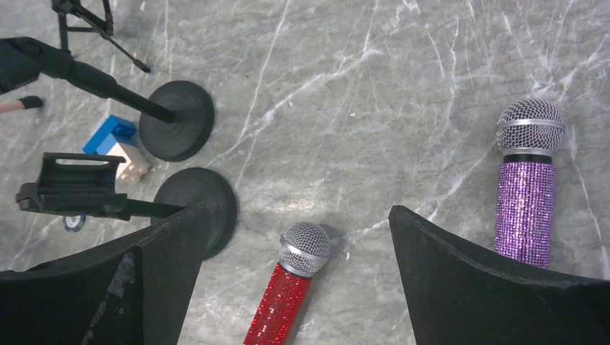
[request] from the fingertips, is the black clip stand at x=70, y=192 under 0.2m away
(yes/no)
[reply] Yes
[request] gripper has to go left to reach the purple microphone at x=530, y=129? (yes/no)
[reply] No
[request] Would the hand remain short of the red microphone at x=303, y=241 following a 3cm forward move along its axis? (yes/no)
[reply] Yes
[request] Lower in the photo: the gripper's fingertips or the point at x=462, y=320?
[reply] The point at x=462, y=320
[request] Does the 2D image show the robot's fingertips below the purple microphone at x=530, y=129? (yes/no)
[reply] Yes
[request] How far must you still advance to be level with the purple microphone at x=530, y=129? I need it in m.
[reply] 0.111m
